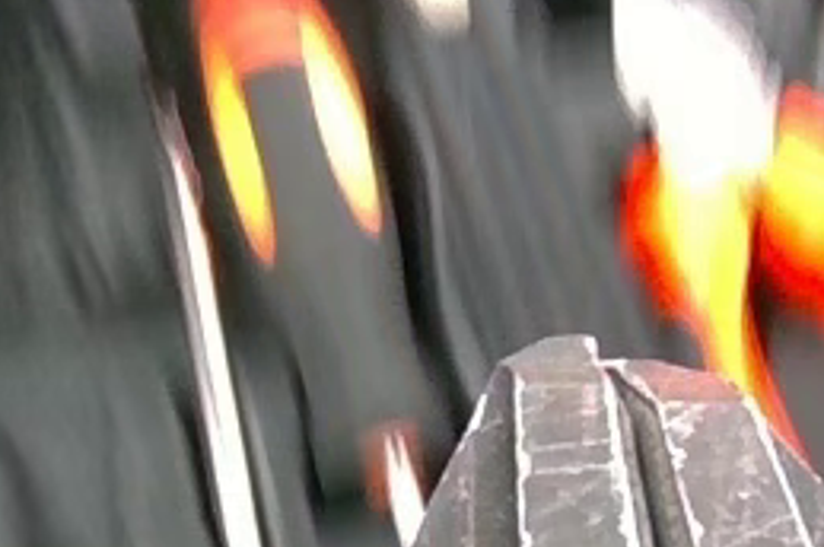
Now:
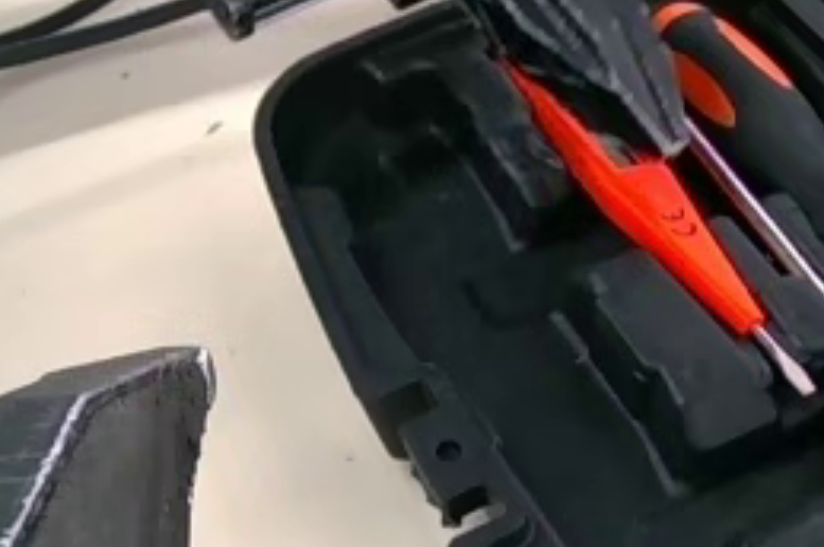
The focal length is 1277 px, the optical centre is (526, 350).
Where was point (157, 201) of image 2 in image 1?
out of view
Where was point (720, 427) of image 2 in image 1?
out of view
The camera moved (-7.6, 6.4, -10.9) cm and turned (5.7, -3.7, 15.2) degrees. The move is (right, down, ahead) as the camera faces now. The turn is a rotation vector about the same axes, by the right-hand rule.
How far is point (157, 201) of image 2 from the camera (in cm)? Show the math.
Match in image 1: out of view, so can't triangulate
Depth by eye ≈ 31.9 cm
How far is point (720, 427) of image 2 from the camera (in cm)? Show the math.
Match in image 1: out of view, so can't triangulate
Depth by eye ≈ 24.9 cm
